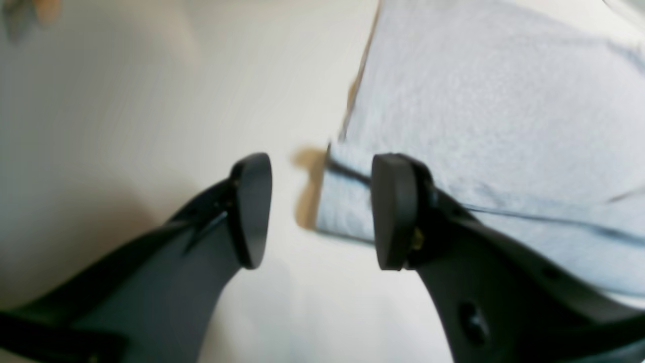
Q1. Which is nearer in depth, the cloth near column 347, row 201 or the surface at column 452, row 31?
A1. The cloth near column 347, row 201

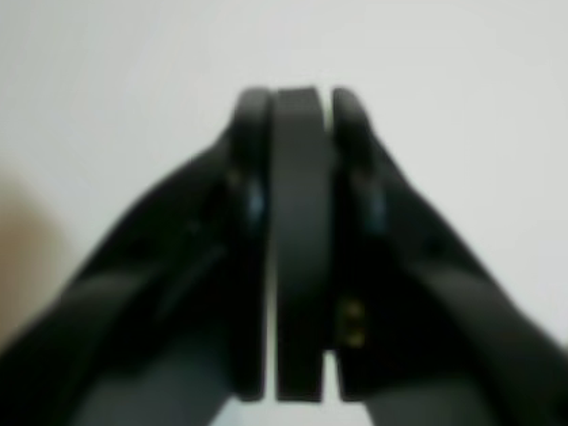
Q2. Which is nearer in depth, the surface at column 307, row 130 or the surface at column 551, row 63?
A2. The surface at column 307, row 130

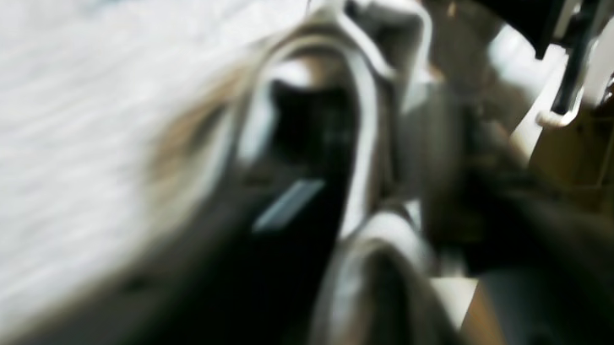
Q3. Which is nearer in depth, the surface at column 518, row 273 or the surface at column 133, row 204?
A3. The surface at column 518, row 273

